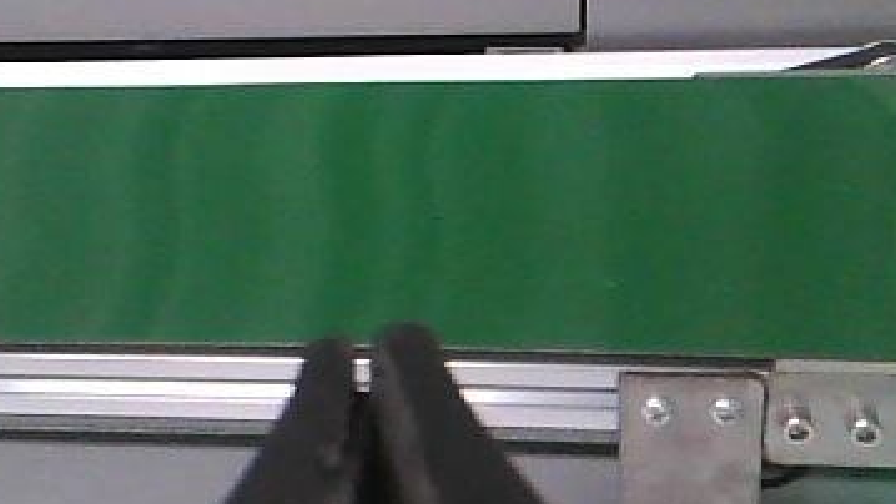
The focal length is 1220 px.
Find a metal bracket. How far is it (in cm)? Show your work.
Pixel: (690, 425)
Edges: (622, 481), (759, 481)
Apparent span = 759 - 622 = 137 px
Actual span ≈ 3.1 cm
Depth = focal length * actual span / apparent span = 1220 * 3.1 / 137 = 27.6 cm
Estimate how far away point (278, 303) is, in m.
0.311
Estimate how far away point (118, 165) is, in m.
0.380
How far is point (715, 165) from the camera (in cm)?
34.9
